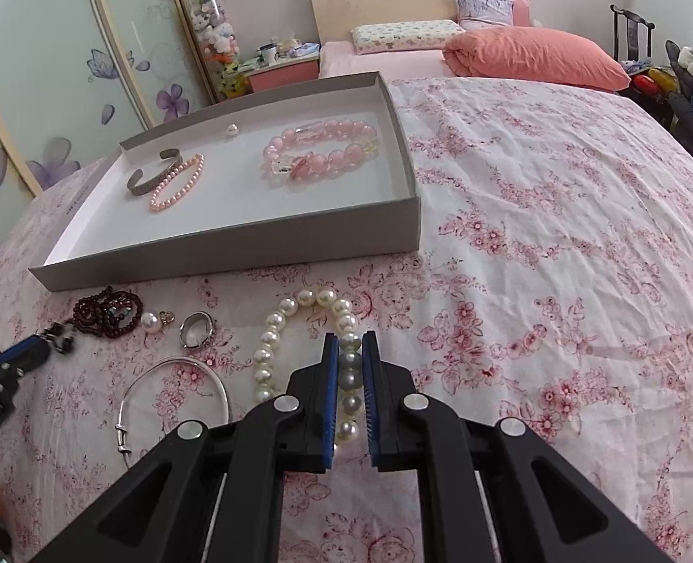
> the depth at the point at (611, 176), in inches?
6.6 in
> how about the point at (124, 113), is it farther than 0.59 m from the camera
yes
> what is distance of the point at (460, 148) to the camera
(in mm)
204 mm
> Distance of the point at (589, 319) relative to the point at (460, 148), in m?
0.150 m
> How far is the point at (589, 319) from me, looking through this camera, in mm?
115 mm
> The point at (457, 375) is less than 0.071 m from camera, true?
no
